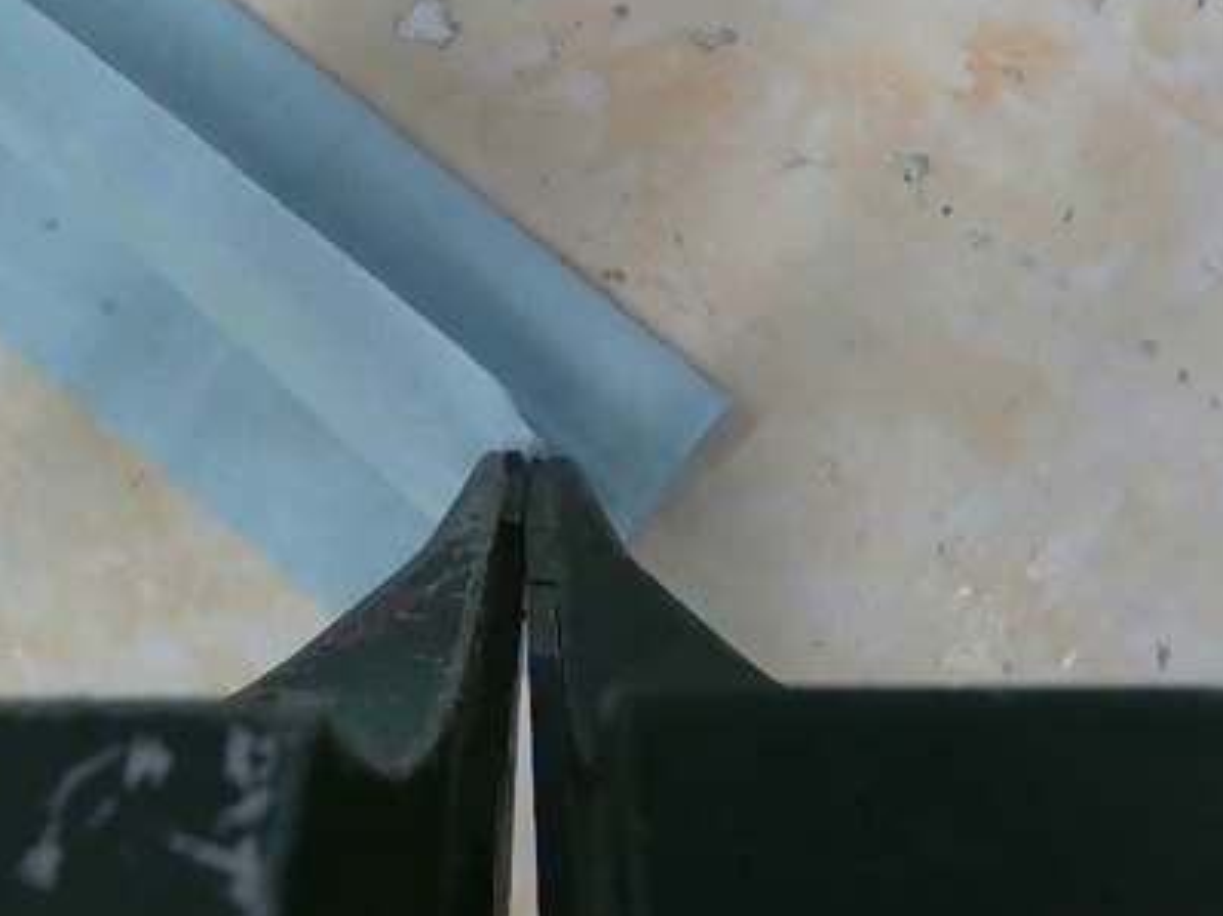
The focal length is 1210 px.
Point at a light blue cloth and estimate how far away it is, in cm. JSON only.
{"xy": [148, 194], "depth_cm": 17.1}
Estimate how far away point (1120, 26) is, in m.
0.167
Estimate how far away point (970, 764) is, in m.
0.033
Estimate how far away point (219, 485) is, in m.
0.185
